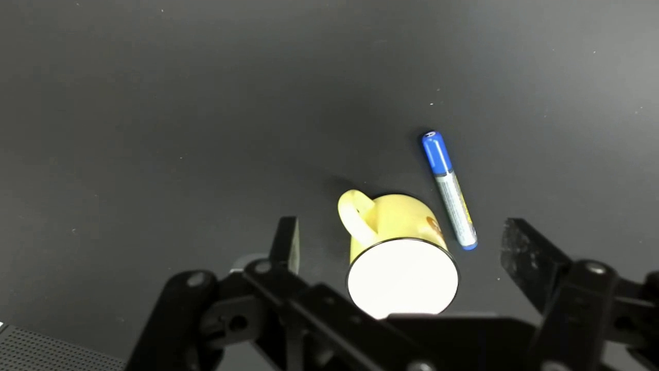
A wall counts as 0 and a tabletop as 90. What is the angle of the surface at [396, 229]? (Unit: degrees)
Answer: 3
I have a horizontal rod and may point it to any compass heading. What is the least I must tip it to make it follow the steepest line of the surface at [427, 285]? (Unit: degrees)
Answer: 7
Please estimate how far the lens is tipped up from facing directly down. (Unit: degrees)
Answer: 28
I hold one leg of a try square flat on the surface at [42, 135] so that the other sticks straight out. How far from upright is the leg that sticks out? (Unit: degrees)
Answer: 0
